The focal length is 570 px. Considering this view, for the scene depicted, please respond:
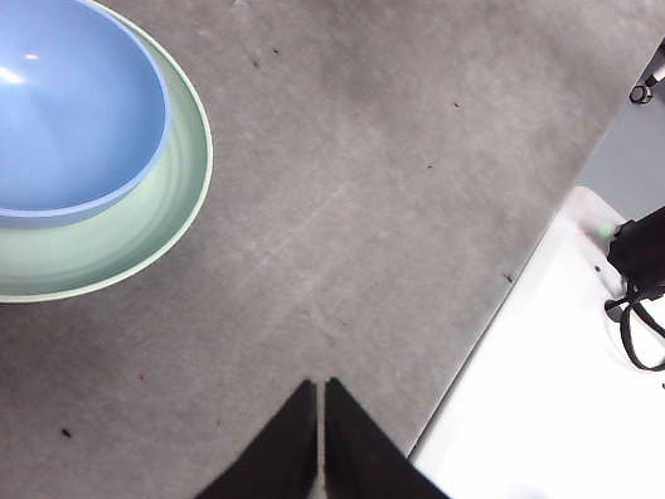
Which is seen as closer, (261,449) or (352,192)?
(261,449)

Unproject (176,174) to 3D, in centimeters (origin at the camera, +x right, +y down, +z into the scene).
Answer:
(-8.5, -4.1, 31.4)

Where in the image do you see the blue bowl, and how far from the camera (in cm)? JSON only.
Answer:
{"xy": [23, 93], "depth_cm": 30.4}

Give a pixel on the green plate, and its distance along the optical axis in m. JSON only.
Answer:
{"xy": [150, 226], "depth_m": 0.298}

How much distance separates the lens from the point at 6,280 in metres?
0.26

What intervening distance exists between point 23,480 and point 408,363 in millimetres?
225

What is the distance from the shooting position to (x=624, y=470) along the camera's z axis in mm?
414

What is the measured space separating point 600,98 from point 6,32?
547 millimetres

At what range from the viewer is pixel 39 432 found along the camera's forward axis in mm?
269

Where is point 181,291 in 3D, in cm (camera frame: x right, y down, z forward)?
(-8.7, 2.4, 32.8)

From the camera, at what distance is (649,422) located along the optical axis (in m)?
0.44

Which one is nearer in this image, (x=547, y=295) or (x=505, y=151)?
(x=547, y=295)

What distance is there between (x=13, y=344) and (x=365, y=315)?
203mm

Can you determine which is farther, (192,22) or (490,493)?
(192,22)

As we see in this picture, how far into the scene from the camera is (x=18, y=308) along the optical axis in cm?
28.8

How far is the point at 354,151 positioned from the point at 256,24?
0.12 m

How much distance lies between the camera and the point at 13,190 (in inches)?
11.29

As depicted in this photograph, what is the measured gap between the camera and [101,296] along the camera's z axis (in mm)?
308

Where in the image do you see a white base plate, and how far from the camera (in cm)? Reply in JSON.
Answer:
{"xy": [578, 422], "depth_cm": 41.4}

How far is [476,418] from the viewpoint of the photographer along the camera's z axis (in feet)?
1.24
